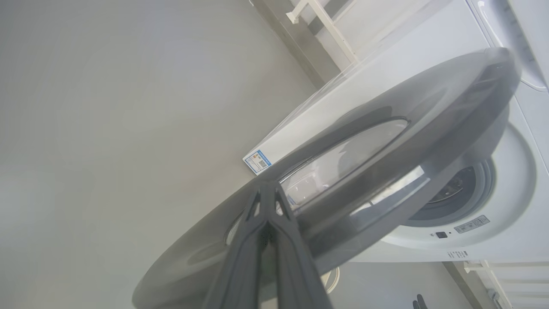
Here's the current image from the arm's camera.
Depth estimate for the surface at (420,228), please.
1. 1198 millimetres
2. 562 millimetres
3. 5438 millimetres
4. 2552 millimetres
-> 2. 562 millimetres
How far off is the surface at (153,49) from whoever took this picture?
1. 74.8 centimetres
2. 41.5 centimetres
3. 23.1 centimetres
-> 1. 74.8 centimetres
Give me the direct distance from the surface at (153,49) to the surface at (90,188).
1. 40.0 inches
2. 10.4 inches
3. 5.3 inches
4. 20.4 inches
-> 4. 20.4 inches
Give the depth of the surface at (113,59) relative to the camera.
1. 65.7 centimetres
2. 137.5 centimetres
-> 1. 65.7 centimetres
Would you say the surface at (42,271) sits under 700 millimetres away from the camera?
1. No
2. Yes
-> 2. Yes
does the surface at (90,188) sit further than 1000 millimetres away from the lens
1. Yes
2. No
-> 2. No
